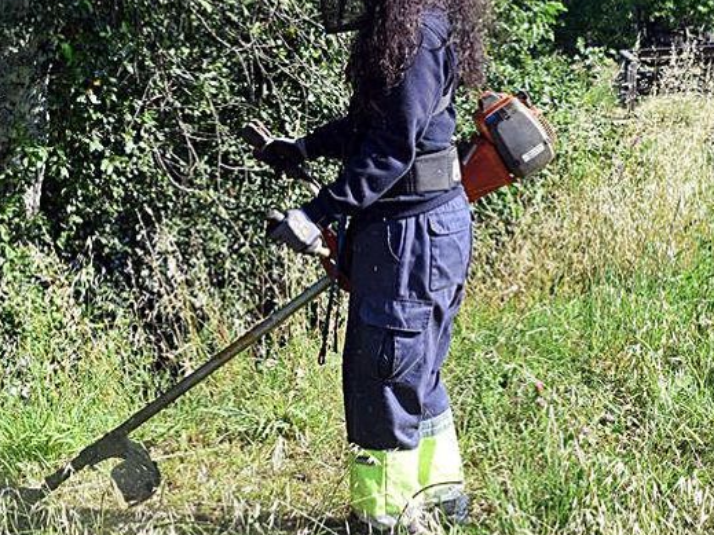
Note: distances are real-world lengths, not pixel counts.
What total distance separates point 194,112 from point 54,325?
1388 millimetres

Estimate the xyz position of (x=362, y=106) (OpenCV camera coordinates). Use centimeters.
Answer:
(2, -47, 341)

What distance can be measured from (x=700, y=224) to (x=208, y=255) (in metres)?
2.58

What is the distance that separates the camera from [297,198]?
6349 millimetres

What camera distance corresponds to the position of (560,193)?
6.92 meters

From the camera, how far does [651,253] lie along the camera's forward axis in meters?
5.62

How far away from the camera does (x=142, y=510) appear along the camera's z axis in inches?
157

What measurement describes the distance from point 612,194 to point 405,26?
3012 mm

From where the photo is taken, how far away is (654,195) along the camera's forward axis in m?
6.03

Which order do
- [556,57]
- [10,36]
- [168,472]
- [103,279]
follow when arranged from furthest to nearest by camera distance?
[556,57] > [103,279] > [10,36] > [168,472]

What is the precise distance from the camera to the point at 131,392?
4.92 m

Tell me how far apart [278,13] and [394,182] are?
2.97 metres

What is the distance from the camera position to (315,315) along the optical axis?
610 cm

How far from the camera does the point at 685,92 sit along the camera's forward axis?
26.2 ft

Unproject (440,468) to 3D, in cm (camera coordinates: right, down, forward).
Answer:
(26, 63, 364)

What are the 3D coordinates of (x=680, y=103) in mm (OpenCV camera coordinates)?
(2237, -1133, 7998)

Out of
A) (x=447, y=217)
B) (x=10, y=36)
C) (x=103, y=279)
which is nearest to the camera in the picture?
(x=447, y=217)

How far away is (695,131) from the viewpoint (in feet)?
23.9

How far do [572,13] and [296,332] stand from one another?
98.3ft

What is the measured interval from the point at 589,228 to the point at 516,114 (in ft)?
7.77

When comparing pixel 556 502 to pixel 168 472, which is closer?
pixel 556 502

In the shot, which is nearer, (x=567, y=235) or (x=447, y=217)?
(x=447, y=217)

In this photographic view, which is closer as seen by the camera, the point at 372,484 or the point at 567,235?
the point at 372,484
